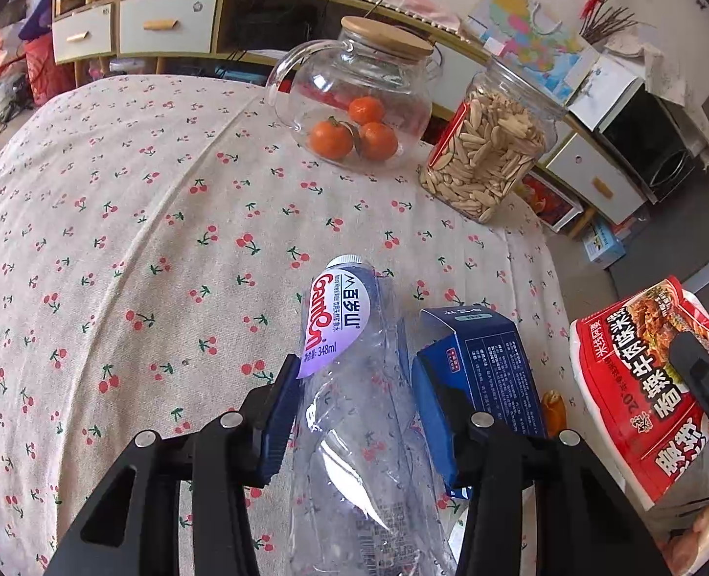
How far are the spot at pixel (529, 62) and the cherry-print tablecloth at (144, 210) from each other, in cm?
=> The distance is about 103.8 cm.
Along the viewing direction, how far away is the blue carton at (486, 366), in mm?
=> About 159 mm.
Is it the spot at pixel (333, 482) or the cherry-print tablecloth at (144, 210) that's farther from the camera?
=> The cherry-print tablecloth at (144, 210), by depth.
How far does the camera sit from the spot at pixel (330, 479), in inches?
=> Maybe 3.2 in.
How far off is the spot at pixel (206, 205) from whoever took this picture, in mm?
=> Estimated at 199 mm.
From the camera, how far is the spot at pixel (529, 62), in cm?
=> Depth: 61.3 cm.
